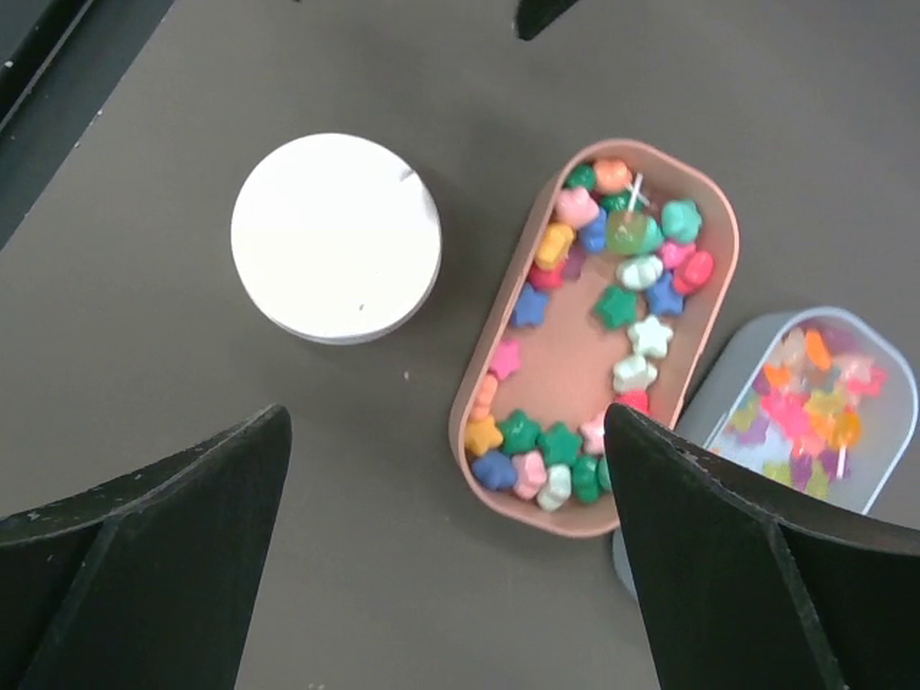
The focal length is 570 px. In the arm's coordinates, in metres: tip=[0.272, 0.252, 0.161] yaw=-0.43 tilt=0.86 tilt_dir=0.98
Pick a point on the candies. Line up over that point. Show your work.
Candies: pixel (618, 306)
Going straight down, the gripper lands at: (395, 380)
Gap right in the picture: about 0.114 m
Gap up in the picture: about 0.040 m
Picture right, in the arm's axes = (cos(yaw), sin(yaw)) = (cos(-0.43), sin(-0.43)) = (0.909, -0.417)
Picture up, in the arm's axes = (-sin(yaw), cos(yaw)) = (0.417, 0.909)
Move = gap right * picture right + gap up * picture up = 0.114 * (0.909, -0.417) + 0.040 * (0.417, 0.909) = (0.120, -0.011) m
New position = tip + move = (0.272, 0.252) + (0.120, -0.011) = (0.392, 0.241) m
Length of the move = sqrt(0.120^2 + (-0.011)^2) = 0.121 m
Lined up before the move (within 0.02 m)? 0.121 >= 0.02, so no
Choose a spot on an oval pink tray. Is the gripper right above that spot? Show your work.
Oval pink tray: pixel (554, 367)
Going straight down, the gripper lands at: (395, 380)
Gap right in the picture: about 0.085 m
Gap up in the picture: about 0.007 m
Picture right, in the arm's axes = (cos(yaw), sin(yaw)) = (cos(-0.43), sin(-0.43)) = (0.909, -0.417)
Picture up, in the arm's axes = (-sin(yaw), cos(yaw)) = (0.417, 0.909)
Move = gap right * picture right + gap up * picture up = 0.085 * (0.909, -0.417) + 0.007 * (0.417, 0.909) = (0.080, -0.029) m
New position = tip + move = (0.272, 0.252) + (0.080, -0.029) = (0.352, 0.223) m
Length of the move = sqrt(0.080^2 + (-0.029)^2) = 0.085 m
Lined up (within 0.02 m)? 0.085 >= 0.02, so no
